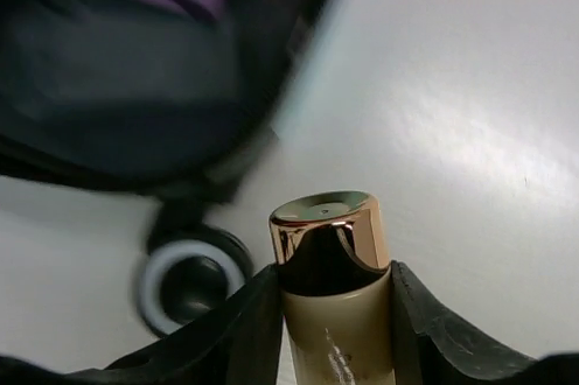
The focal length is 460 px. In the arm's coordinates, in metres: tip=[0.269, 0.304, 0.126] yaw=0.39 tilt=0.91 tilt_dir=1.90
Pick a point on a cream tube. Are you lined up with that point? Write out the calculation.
Cream tube: pixel (341, 373)
Where the gripper would land if lowered vertically: (337, 273)
Error right in the image ≈ 0.000 m
Error up in the image ≈ -0.026 m
Image right, in the arm's axes = (cos(yaw), sin(yaw)) = (cos(0.39), sin(0.39)) = (0.925, 0.380)
Image up, in the arm's axes = (-sin(yaw), cos(yaw)) = (-0.380, 0.925)
Move = error right · image right + error up · image up = 0.000 · (0.925, 0.380) + (-0.026) · (-0.380, 0.925) = (0.010, -0.024) m
New position = tip + move = (0.269, 0.304) + (0.010, -0.024) = (0.279, 0.280) m
Distance to move = √(0.010² + (-0.024)²) = 0.026 m
Lined up (within 0.02 m)? 0.026 ≥ 0.02, so no
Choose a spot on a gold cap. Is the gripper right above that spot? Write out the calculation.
Gold cap: pixel (326, 223)
Where the gripper would land if lowered vertically: (337, 273)
Error right in the image ≈ -0.003 m
Error up in the image ≈ 0.015 m
Image right, in the arm's axes = (cos(yaw), sin(yaw)) = (cos(0.39), sin(0.39)) = (0.925, 0.380)
Image up, in the arm's axes = (-sin(yaw), cos(yaw)) = (-0.380, 0.925)
Move = error right · image right + error up · image up = -0.003 · (0.925, 0.380) + 0.015 · (-0.380, 0.925) = (-0.008, 0.013) m
New position = tip + move = (0.269, 0.304) + (-0.008, 0.013) = (0.261, 0.317) m
Distance to move = √((-0.008)² + 0.013²) = 0.015 m
Lined up (within 0.02 m)? 0.015 < 0.02, so yes
